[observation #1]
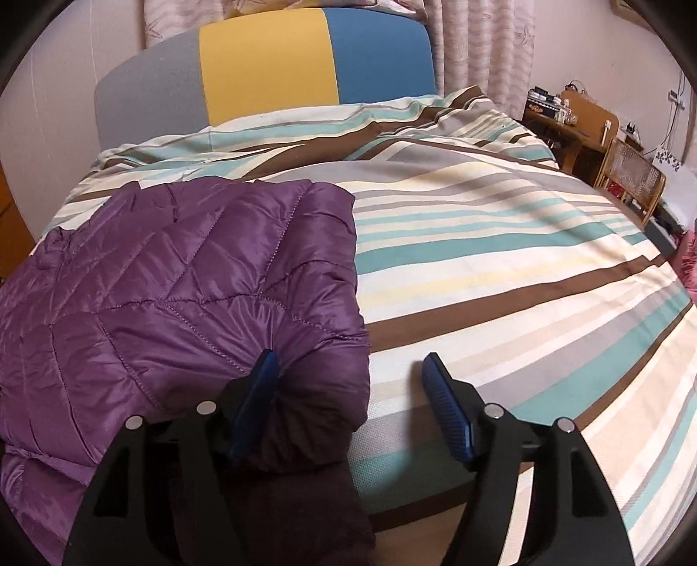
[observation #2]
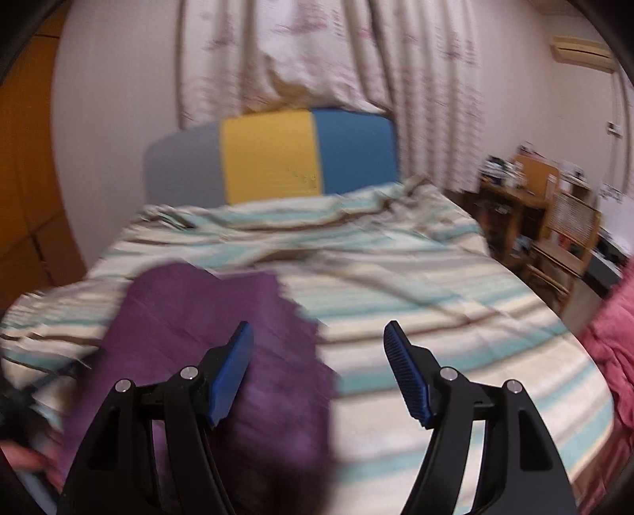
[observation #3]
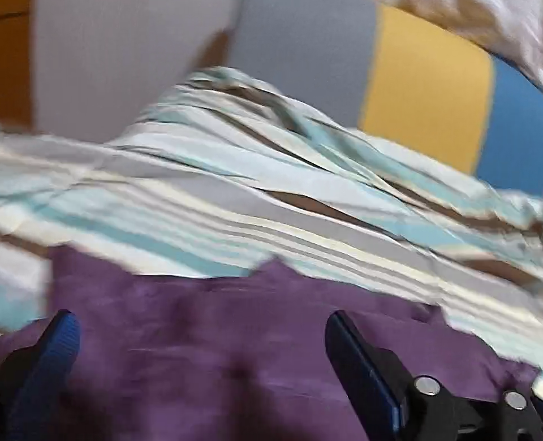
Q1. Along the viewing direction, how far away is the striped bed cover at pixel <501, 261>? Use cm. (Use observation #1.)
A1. 16.1 centimetres

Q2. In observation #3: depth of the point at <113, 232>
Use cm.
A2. 29.7 centimetres

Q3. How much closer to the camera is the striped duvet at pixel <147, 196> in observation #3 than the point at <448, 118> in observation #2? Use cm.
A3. 61.8 centimetres

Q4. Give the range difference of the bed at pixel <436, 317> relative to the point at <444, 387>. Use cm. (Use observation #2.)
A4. 25.8 centimetres

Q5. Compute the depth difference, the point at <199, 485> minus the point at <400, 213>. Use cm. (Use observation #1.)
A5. -14.8 centimetres

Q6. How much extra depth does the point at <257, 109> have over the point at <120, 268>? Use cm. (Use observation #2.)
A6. 40.5 centimetres

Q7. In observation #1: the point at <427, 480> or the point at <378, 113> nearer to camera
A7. The point at <427, 480>

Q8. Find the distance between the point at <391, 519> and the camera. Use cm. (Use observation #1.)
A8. 7.4 centimetres

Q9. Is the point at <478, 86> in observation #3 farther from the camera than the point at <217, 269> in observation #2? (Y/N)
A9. Y

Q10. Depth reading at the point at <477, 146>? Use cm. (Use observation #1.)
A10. 51.8 centimetres

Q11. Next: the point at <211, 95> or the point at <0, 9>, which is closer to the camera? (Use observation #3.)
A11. The point at <211, 95>

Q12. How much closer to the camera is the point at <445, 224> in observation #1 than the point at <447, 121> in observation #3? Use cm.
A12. 66.7 centimetres

